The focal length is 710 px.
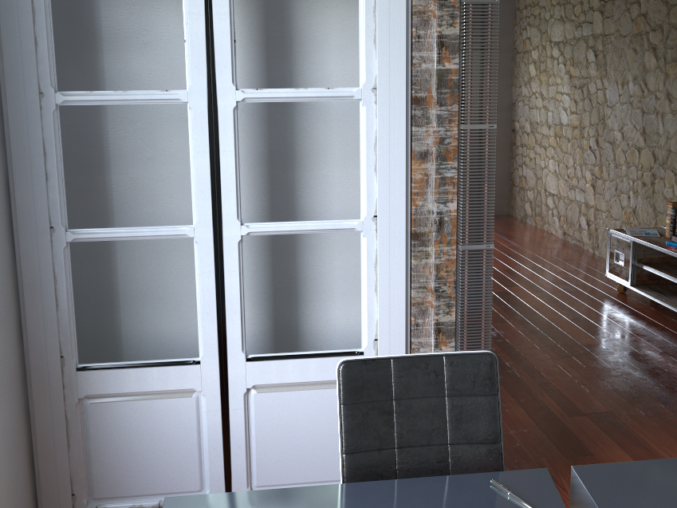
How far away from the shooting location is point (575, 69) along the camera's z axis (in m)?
7.19

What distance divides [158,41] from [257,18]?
0.36 metres

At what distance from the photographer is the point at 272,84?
8.34 ft

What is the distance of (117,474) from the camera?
7.97 ft

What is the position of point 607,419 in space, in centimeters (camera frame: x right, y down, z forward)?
(132, 81, 354)

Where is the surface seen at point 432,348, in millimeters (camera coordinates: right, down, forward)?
(323, 321, 2452)

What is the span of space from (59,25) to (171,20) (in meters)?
0.39

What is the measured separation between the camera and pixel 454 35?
2227mm

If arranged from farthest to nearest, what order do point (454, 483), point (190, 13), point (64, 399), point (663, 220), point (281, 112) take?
point (663, 220) → point (281, 112) → point (64, 399) → point (190, 13) → point (454, 483)

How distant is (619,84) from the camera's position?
6.38 metres

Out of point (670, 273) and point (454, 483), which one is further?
point (670, 273)

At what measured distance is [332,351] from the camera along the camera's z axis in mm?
2435

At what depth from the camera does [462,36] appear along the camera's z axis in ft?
7.35

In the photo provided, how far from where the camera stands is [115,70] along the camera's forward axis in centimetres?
246

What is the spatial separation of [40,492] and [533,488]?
1.63 meters

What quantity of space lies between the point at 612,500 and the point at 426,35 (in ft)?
4.65

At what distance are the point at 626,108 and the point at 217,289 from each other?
16.8 ft

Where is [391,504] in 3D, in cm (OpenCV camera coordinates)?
(12, 58, 167)

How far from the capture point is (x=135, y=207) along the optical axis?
2.58 m

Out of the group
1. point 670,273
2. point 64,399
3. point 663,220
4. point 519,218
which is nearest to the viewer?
point 64,399

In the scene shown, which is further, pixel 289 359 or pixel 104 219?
pixel 104 219

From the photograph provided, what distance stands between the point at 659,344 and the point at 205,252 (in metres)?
3.40

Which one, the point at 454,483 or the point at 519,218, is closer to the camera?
the point at 454,483
